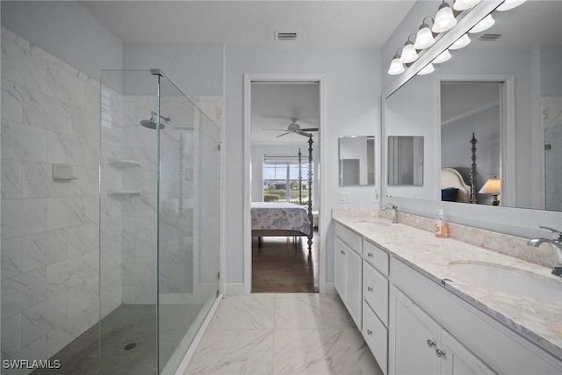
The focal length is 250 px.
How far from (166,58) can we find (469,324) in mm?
3063

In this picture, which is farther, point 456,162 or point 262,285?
point 262,285

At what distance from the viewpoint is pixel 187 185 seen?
5.65ft

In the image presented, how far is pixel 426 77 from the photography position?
1817 millimetres

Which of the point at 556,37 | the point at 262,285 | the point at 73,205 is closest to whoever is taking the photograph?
the point at 556,37

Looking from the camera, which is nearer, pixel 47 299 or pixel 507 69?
pixel 507 69

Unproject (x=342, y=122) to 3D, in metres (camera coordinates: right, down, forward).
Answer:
(0.65, -0.68, 2.60)

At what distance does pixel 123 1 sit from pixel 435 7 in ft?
7.73

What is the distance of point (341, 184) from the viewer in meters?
2.60

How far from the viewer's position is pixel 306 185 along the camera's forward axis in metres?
7.70

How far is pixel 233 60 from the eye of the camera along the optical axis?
8.41ft

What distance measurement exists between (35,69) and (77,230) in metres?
1.10

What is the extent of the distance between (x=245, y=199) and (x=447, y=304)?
1973 millimetres

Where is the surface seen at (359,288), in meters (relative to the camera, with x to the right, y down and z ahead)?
(0.56, 0.72, 1.76)

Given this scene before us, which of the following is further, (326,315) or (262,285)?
(262,285)

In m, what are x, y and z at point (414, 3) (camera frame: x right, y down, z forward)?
(1.07, -1.47, 1.97)

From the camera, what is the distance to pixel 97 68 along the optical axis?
2.13m

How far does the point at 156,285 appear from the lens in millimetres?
1329

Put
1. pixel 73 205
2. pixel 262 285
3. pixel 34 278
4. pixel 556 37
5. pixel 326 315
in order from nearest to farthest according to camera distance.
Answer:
1. pixel 556 37
2. pixel 34 278
3. pixel 73 205
4. pixel 326 315
5. pixel 262 285

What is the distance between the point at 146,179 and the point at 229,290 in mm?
1562

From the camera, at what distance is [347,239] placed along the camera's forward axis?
2.07m

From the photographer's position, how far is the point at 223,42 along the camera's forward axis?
2506mm

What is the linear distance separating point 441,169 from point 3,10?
113 inches
